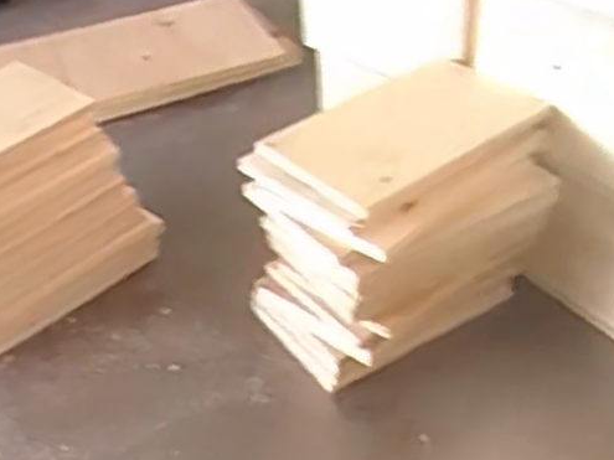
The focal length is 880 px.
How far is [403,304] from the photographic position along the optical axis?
2.063 feet

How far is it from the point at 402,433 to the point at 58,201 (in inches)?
12.80

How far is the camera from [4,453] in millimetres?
649

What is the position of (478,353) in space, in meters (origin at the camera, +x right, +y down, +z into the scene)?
(0.139, 0.101, 0.705)

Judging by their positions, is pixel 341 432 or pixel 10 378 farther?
pixel 10 378

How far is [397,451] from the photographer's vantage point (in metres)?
0.623

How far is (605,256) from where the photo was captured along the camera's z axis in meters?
0.674

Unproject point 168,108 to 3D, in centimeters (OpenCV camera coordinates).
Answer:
(-16.3, -14.2, 105.4)

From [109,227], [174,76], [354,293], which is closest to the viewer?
[354,293]

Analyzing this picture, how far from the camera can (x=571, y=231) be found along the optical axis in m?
0.694

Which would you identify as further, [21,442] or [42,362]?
[42,362]

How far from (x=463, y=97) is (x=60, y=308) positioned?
0.385 meters

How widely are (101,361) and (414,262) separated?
28.0 centimetres

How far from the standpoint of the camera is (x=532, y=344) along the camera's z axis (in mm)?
703

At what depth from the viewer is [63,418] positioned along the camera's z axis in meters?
0.678

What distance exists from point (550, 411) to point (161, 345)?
320 mm

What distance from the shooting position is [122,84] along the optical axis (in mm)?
1098

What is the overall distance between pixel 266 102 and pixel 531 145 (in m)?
0.436

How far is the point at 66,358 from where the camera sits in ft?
2.366

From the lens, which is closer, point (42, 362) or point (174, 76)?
point (42, 362)

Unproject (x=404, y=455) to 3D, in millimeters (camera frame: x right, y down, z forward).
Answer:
(71, 163, 621)

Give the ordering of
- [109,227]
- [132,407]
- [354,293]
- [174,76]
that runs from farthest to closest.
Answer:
1. [174,76]
2. [109,227]
3. [132,407]
4. [354,293]

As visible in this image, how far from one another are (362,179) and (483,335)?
22.3cm
